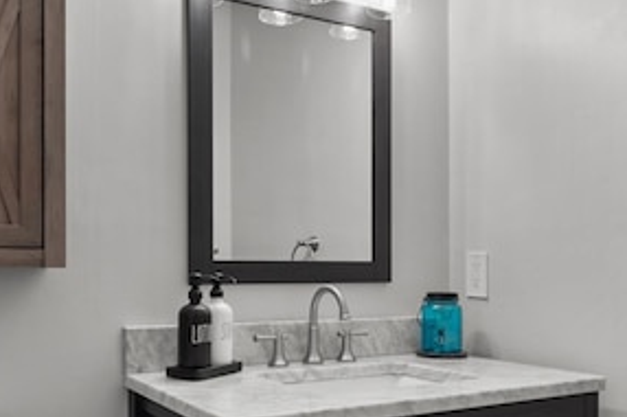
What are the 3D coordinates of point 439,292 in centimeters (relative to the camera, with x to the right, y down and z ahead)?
(38, 26, 215)

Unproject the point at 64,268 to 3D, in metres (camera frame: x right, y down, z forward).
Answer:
(-0.58, 0.14, 1.58)

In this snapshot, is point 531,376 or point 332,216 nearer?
point 531,376

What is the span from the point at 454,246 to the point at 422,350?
360 mm

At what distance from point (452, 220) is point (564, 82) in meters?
0.52

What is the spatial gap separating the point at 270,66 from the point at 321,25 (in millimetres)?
213

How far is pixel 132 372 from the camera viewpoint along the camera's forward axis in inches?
63.5

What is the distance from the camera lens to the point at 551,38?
6.56 ft

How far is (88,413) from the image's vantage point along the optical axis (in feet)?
5.13

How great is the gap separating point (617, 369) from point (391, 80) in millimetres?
1017

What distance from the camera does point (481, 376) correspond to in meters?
1.71

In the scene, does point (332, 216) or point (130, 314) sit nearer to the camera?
point (130, 314)

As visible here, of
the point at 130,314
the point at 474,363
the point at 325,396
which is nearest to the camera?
the point at 325,396

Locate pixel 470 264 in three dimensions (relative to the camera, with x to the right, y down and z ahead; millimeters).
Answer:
(475, 180, 2190)

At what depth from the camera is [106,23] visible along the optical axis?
5.59 feet

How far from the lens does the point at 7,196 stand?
54.5 inches

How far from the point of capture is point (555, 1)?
1997 mm

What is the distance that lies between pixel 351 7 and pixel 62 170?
3.37 feet

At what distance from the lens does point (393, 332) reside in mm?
2066

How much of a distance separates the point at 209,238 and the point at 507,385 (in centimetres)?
79

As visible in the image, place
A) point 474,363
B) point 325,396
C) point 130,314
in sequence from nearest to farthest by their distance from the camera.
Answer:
point 325,396 → point 130,314 → point 474,363

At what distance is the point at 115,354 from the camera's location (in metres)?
1.62

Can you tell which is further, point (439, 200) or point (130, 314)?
point (439, 200)
